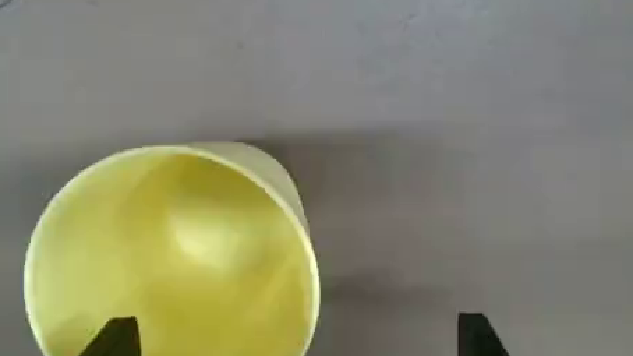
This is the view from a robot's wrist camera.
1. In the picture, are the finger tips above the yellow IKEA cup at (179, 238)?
No.
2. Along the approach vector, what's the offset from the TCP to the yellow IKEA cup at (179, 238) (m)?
0.059 metres.
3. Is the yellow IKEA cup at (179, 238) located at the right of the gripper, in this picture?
No.
